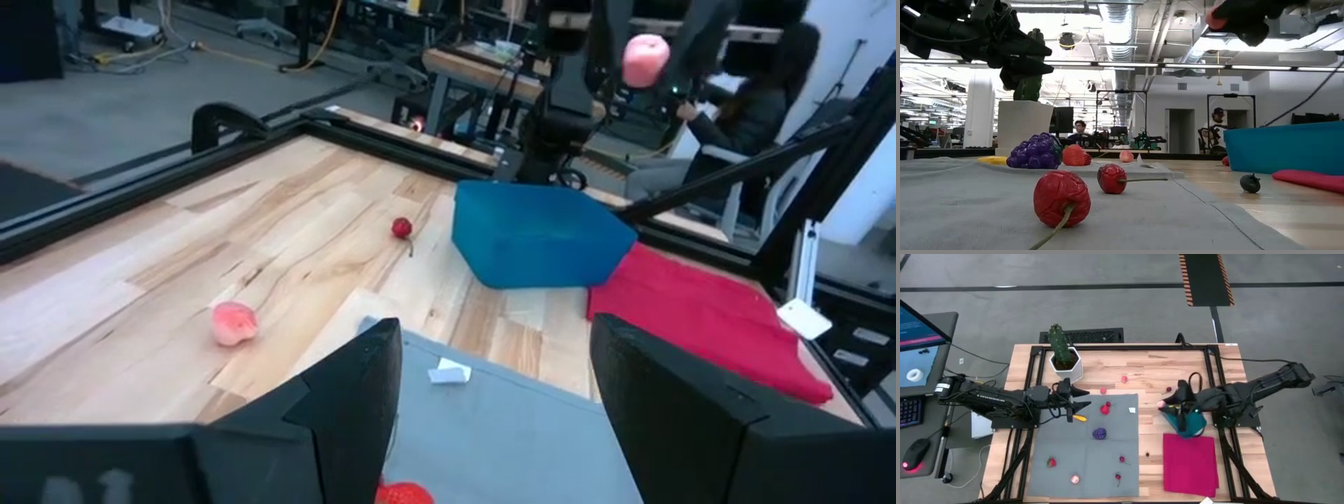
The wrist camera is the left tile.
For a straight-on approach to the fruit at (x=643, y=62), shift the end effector 12 cm right and 7 cm up.
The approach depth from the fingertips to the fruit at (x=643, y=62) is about 23 cm.
